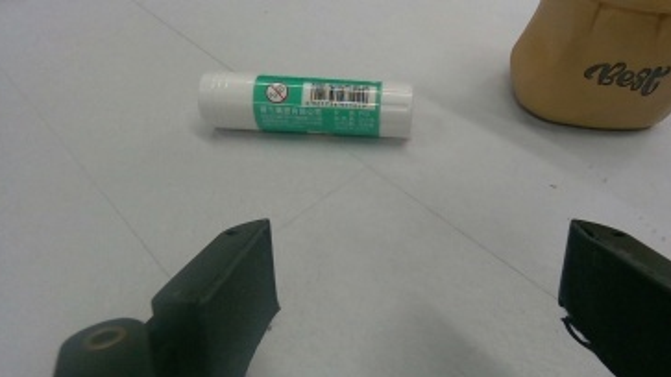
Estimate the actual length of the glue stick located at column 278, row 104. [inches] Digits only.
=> 3.7
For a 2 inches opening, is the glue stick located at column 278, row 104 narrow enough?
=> Yes.
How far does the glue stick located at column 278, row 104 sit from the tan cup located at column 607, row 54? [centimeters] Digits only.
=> 14.4
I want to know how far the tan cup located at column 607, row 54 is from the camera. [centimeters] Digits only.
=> 17.1
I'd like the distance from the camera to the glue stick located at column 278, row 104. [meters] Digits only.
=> 0.178
